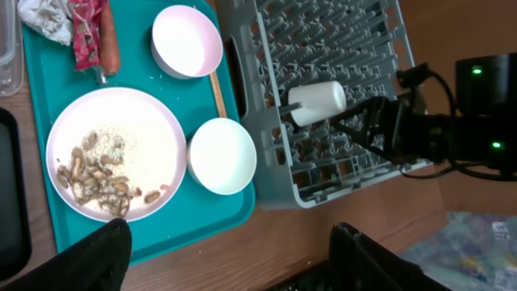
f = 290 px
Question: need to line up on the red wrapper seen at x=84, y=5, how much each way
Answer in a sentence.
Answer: Aiming the tool tip at the red wrapper seen at x=84, y=5 without moving forward requires 20.7 cm left and 5.2 cm up.

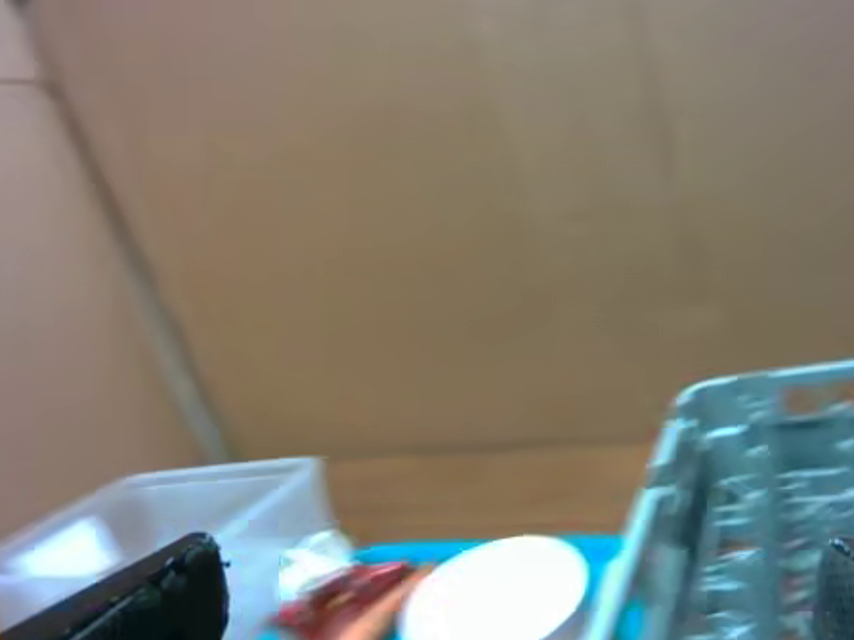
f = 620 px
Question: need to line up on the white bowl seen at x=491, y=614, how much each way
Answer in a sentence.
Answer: Aiming the tool tip at the white bowl seen at x=491, y=614 without moving forward requires 2.0 cm left and 27.8 cm down.

